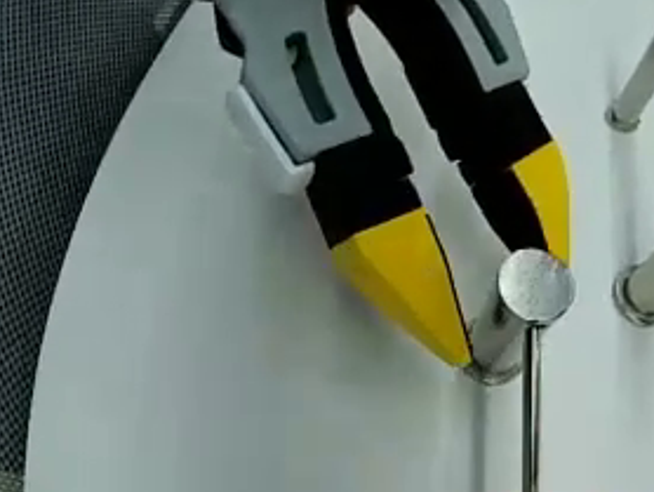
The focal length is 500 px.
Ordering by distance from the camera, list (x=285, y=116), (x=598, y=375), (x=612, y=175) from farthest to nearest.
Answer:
(x=612, y=175) > (x=598, y=375) > (x=285, y=116)

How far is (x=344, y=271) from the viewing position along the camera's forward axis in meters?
0.130

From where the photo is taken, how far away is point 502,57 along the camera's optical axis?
0.455 ft

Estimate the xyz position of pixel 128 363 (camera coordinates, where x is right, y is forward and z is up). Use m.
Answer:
(-0.081, 0.183, -0.043)

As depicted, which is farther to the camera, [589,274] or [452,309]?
[589,274]

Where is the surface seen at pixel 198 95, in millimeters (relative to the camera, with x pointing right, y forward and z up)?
(-69, 241, 74)

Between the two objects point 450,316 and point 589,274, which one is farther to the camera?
point 589,274

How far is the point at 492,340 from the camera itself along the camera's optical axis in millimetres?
134

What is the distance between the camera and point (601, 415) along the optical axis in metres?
0.149

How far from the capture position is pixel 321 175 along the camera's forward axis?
121 millimetres

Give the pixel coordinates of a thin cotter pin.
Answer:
(532,422)

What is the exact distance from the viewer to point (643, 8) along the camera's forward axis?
25.3 centimetres

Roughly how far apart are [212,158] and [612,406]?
0.194 meters

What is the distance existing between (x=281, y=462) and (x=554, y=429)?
3.75 inches

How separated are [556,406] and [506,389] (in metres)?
0.019

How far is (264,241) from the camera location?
0.649ft

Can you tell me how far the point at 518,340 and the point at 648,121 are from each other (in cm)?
16.1

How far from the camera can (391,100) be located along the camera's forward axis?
0.737 ft
